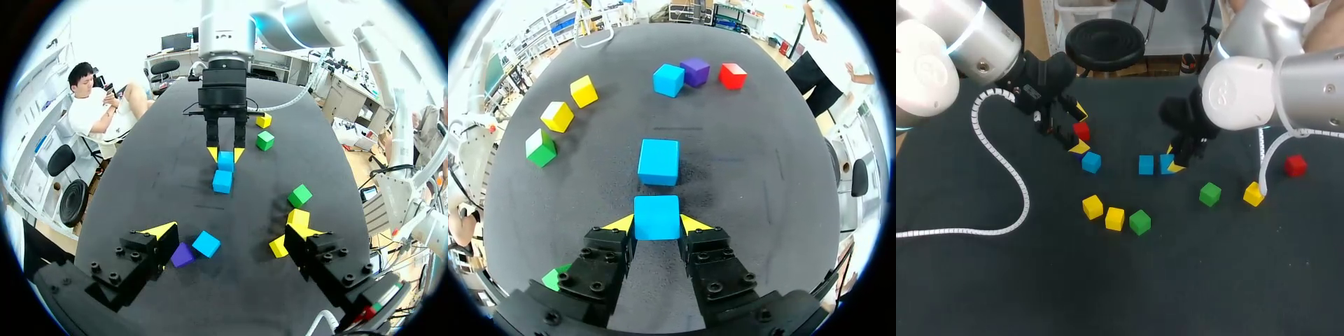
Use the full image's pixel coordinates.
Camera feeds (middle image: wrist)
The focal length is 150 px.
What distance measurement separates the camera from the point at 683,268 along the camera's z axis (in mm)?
103

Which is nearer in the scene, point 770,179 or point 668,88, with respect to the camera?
point 770,179

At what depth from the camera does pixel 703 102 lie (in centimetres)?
17.3

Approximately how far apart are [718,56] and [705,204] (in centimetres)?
29.2

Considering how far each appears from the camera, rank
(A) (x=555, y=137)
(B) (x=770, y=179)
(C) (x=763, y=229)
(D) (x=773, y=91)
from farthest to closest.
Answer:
(D) (x=773, y=91) → (A) (x=555, y=137) → (B) (x=770, y=179) → (C) (x=763, y=229)

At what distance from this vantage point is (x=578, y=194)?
5.14 inches

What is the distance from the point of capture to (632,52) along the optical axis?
239 millimetres

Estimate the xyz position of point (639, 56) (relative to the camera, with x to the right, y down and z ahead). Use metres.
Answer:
(-0.044, -0.205, 0.229)

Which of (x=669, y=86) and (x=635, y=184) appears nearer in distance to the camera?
(x=635, y=184)

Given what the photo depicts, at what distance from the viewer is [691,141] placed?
151mm

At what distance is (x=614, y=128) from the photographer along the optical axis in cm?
16.0

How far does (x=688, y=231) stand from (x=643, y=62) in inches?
10.31

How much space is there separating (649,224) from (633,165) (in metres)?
0.07

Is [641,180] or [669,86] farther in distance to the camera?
[669,86]

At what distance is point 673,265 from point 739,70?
0.837ft

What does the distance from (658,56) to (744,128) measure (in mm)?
203

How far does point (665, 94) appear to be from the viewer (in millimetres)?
178

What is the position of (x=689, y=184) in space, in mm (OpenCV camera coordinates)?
(25, 20, 133)

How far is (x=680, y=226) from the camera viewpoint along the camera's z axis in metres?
0.09

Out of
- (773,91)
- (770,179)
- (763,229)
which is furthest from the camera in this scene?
(773,91)

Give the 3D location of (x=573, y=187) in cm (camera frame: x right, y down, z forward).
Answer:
(-9.2, 2.6, 13.3)

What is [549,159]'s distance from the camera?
14.2 cm

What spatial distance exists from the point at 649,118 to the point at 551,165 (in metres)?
0.13
